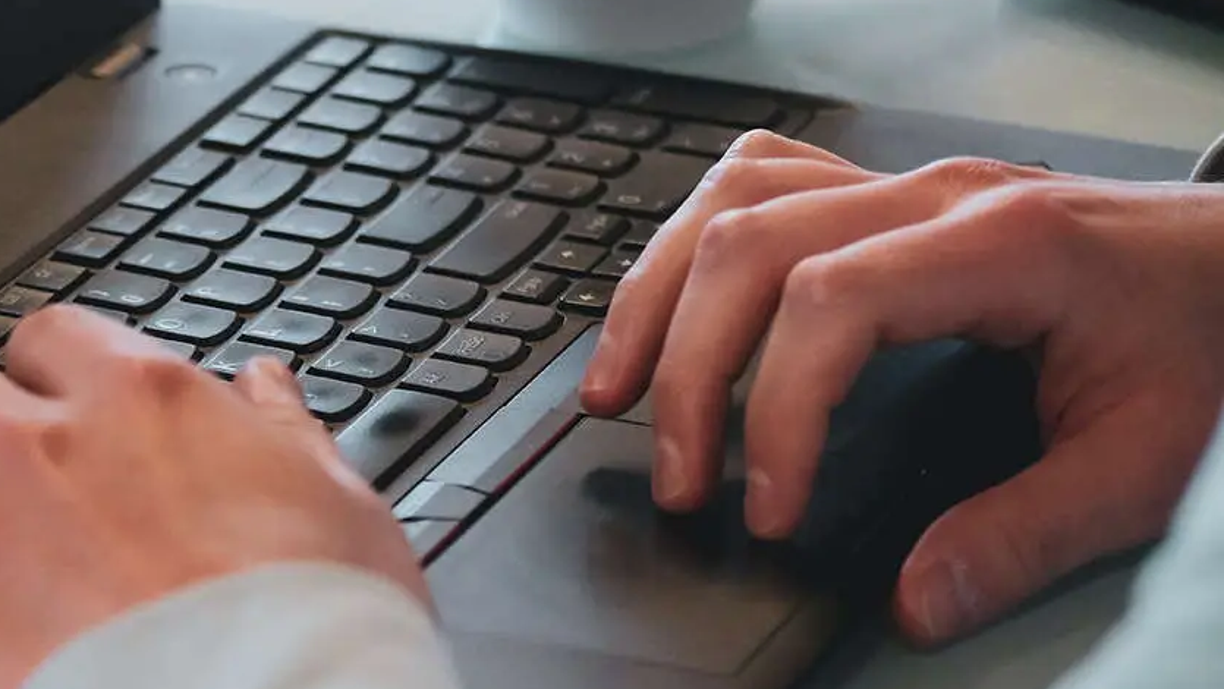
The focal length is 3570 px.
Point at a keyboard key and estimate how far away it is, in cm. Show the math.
Pixel: (535, 78)
Edges: (453, 69), (612, 90)
Apparent span = √((612 - 453)² + (90 - 69)²) = 160 px
Real span ≈ 3.3 cm
Distance from the camera = focal length · real span / apparent span = 3570 · 3.3 / 160 = 73.6 cm
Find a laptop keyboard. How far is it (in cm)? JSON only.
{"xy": [295, 271], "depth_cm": 66.5}
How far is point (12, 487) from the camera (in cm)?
54.8
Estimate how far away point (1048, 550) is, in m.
0.577
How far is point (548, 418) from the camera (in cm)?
61.3
